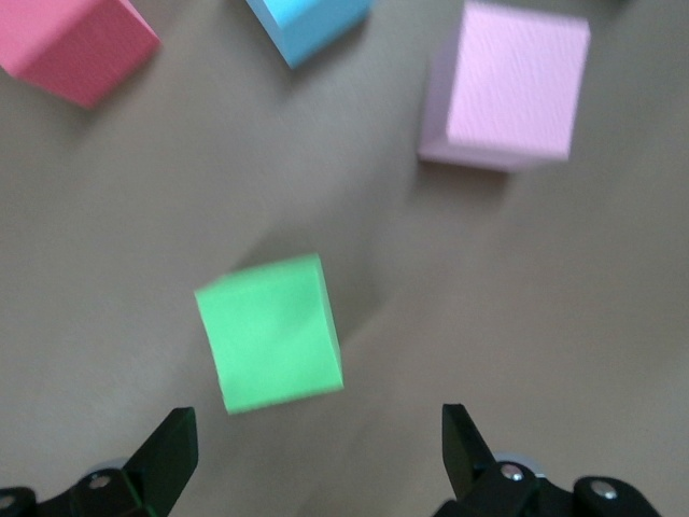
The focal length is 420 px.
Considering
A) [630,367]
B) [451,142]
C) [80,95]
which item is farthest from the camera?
[630,367]

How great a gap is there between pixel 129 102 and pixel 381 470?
28.1 cm

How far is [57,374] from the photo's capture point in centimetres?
25.9

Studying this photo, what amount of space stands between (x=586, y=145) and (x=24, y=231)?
13.75 inches

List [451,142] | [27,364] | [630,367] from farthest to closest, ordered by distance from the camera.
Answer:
[630,367] > [27,364] > [451,142]

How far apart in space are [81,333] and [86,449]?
77 mm

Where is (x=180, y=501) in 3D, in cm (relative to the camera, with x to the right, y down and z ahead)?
(-11.0, 16.0, 27.3)

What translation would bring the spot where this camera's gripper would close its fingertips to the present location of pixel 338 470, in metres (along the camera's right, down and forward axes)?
(0.005, 0.081, 0.113)

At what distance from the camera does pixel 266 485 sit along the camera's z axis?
276 millimetres

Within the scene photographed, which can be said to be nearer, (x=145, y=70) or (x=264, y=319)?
(x=264, y=319)

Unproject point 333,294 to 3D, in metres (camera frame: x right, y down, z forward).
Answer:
(-0.009, 0.022, 0.263)

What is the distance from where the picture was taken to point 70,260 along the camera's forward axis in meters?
0.252

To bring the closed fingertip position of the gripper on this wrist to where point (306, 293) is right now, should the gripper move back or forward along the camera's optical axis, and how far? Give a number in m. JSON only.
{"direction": "forward", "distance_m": 0.039}

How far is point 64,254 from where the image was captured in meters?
0.251

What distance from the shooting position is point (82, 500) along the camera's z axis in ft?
0.317

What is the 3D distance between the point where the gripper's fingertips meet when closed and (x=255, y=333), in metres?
0.057

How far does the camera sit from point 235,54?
24.1cm

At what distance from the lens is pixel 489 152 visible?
211 millimetres

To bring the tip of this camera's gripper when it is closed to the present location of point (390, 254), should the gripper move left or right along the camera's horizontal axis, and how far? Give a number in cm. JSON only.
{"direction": "right", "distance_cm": 3.8}

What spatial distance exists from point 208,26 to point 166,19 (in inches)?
0.96

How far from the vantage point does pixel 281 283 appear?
202 millimetres

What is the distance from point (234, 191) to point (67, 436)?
0.191 meters

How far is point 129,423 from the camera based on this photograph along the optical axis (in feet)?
0.869

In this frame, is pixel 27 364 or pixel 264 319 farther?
pixel 27 364

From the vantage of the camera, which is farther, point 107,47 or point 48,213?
point 48,213

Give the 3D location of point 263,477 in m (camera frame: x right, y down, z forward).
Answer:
(-0.056, 0.145, 0.275)

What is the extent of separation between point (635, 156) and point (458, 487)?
243mm
